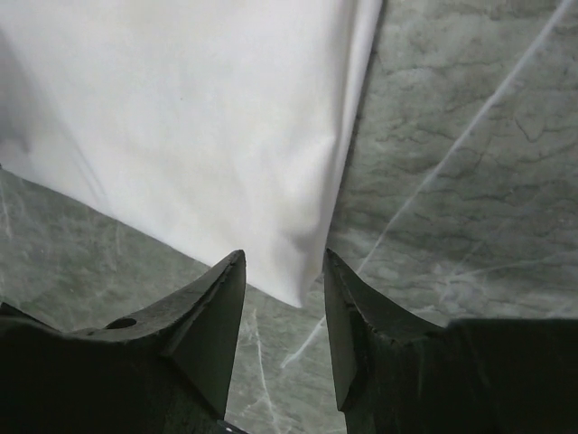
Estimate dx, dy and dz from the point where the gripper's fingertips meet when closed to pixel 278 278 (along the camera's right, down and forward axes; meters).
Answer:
(-0.003, 0.013, 0.025)

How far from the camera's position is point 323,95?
137 mm

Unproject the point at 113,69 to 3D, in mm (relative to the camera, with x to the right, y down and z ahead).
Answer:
(-91, -73, 176)

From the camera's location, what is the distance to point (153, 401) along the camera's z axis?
62 millimetres

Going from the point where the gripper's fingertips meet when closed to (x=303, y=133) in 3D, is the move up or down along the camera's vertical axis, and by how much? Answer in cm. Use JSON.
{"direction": "up", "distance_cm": 5.2}

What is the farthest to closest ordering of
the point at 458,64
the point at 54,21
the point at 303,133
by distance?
the point at 54,21 → the point at 303,133 → the point at 458,64

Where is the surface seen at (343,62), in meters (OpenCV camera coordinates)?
(0.018, -0.058, 0.135)

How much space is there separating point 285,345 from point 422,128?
0.160 m

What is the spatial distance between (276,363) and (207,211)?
0.124 meters

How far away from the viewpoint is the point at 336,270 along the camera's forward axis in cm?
11.8

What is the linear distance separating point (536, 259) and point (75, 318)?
0.394m

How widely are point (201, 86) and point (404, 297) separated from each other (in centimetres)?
13.9

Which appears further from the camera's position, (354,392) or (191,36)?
(191,36)

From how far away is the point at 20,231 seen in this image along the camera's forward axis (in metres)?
0.324

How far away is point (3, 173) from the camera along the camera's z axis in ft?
0.957

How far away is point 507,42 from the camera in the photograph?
115 mm

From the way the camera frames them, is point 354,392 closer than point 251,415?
Yes

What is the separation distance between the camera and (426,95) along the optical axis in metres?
0.132

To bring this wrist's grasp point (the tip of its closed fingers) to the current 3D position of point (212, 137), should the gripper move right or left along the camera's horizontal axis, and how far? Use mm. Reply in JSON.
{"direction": "left", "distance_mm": 34}

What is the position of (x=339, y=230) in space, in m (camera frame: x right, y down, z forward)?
(0.021, 0.007, 0.174)

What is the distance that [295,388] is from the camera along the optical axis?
0.806 feet

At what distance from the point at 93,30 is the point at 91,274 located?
0.205 m

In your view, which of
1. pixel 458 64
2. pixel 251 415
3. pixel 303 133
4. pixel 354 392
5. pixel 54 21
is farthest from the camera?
pixel 251 415

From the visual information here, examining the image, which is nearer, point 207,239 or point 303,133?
point 303,133

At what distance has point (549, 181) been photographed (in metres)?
0.127

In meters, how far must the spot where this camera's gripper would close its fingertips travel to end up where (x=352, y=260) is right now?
0.045

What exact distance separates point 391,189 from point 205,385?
106 mm
